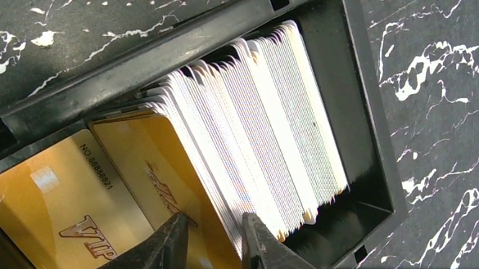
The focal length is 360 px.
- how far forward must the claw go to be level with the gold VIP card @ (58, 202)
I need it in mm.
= 10
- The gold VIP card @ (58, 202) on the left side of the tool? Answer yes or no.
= Yes
